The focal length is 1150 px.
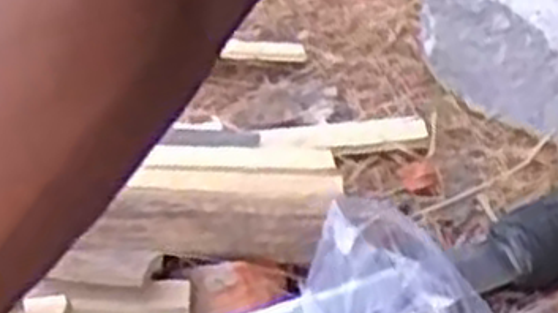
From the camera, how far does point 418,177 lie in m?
0.73

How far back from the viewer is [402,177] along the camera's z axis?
72.6 cm

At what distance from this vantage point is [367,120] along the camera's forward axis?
2.482ft

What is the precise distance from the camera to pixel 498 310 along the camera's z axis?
634mm

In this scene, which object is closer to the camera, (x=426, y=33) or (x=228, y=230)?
(x=228, y=230)

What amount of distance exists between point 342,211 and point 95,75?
25.2 cm

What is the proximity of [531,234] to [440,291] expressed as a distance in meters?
0.12

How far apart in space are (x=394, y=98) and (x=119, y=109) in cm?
48.4

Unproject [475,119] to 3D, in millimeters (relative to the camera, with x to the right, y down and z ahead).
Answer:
(134, -26, 784)

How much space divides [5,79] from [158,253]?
31.5 cm

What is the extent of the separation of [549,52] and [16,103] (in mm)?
491

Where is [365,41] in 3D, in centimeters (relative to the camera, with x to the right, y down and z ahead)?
(6.5, -8.6, 86.9)

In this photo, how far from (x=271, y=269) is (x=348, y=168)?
0.436 ft

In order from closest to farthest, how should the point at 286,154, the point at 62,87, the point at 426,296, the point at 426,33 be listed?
the point at 62,87
the point at 426,296
the point at 286,154
the point at 426,33

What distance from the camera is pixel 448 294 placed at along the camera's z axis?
556 mm

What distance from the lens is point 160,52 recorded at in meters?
0.32

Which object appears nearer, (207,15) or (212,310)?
(207,15)

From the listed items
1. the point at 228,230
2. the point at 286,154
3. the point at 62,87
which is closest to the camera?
the point at 62,87

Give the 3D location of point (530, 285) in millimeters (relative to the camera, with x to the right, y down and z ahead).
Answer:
(143, 73, 644)

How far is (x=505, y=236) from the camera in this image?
2.133ft

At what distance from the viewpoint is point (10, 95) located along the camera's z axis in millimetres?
300

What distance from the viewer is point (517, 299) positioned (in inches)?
25.14
